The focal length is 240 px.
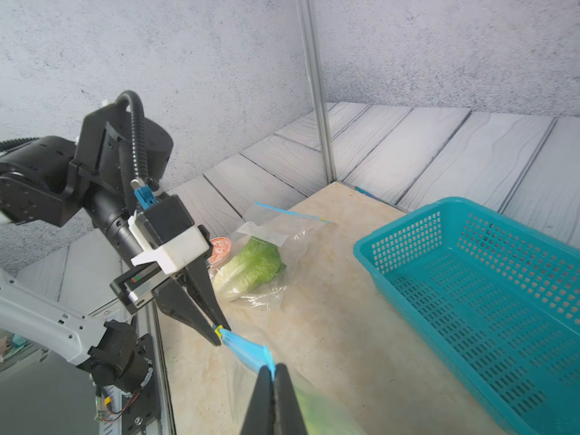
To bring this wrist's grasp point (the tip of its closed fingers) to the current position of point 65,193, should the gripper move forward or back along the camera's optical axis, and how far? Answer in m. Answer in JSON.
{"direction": "forward", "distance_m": 0.127}

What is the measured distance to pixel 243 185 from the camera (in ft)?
2.507

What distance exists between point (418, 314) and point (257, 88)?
0.626 m

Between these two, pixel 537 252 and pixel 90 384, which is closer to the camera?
pixel 537 252

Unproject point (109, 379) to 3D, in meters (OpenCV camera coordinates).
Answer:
(-0.324, 0.270, 0.402)

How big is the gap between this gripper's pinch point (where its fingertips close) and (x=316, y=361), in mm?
394

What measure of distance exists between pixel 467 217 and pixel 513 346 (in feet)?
0.699

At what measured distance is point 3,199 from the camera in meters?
0.212

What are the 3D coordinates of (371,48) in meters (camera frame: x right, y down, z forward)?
(0.185, -0.361, 0.592)

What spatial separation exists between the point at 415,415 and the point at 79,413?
2.045ft

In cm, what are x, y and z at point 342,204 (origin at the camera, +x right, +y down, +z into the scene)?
(15.9, -3.5, 75.9)

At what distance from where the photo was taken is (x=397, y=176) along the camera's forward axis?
2.223 ft

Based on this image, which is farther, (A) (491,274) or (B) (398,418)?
(A) (491,274)

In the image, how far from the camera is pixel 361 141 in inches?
29.05

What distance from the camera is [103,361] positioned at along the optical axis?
387 millimetres

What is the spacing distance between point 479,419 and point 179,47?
816mm

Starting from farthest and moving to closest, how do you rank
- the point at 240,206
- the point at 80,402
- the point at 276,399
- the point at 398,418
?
1. the point at 240,206
2. the point at 80,402
3. the point at 398,418
4. the point at 276,399

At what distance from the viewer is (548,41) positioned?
38.8cm

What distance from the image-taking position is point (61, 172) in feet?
0.723

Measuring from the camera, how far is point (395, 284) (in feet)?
1.655

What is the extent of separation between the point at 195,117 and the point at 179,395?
0.588 meters

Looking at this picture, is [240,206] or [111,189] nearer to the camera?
[111,189]

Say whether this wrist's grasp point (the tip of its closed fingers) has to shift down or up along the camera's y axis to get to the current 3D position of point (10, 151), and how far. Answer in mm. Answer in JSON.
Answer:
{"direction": "up", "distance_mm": 113}

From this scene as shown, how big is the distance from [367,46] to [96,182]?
61.9 centimetres

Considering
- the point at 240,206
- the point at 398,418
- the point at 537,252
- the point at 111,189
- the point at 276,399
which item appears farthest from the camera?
the point at 240,206

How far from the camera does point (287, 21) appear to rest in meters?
0.655

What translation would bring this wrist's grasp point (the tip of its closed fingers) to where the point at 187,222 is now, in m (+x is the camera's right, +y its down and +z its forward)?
(-0.071, -0.052, 0.085)
